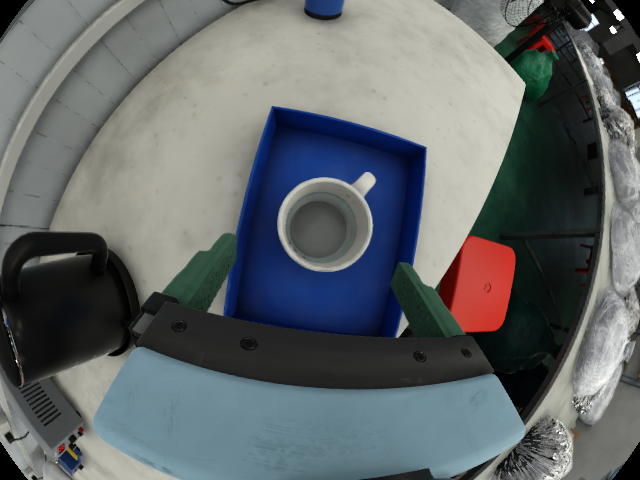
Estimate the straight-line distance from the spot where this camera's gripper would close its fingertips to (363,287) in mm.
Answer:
154

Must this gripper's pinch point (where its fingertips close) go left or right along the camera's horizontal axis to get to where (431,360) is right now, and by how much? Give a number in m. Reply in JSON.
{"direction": "right", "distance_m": 0.036}

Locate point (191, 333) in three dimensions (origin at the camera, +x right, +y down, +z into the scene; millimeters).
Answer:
(-35, 25, 51)

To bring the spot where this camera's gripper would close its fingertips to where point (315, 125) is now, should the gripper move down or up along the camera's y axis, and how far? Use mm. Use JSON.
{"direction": "up", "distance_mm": 158}

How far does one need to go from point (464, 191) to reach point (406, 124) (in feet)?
0.466

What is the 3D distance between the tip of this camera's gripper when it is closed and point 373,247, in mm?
154

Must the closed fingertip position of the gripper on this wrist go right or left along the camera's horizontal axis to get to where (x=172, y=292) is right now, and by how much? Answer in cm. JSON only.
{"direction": "left", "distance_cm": 5.9}

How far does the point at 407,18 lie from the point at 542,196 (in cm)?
195.8

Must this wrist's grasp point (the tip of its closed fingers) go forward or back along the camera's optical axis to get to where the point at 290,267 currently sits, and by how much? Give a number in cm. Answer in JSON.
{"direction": "forward", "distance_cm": 12.5}

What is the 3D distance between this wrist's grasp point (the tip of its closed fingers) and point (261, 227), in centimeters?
14.5

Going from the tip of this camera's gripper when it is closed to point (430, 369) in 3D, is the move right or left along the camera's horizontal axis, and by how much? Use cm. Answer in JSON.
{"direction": "right", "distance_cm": 3.4}

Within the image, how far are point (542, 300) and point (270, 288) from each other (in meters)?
2.258

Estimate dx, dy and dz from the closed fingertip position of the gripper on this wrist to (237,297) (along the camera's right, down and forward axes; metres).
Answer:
(-0.103, 0.058, 0.117)

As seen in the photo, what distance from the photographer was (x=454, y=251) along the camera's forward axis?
0.308m

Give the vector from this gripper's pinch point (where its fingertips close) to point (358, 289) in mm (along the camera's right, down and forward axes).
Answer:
(51, 49, 134)

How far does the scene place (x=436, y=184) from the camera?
30.7cm

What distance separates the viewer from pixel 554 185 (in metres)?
1.304

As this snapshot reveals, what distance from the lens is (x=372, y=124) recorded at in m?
0.298

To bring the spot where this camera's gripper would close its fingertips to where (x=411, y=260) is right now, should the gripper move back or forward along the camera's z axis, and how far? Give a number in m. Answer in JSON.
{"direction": "forward", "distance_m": 0.095}

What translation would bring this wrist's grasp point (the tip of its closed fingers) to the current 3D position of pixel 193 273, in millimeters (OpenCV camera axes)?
(-57, 1, -59)
